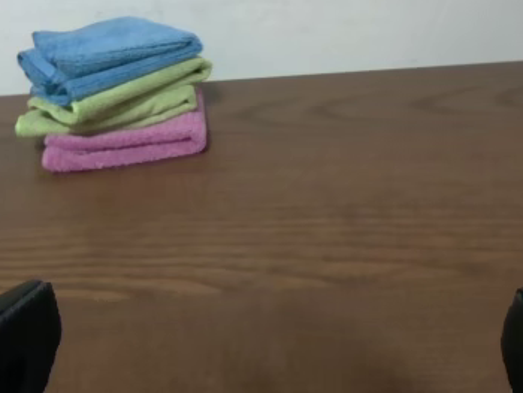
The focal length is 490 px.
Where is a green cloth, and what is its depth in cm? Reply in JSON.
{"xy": [156, 97], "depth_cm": 48.3}
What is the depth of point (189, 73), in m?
0.506
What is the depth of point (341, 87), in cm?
59.5
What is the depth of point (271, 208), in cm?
39.6
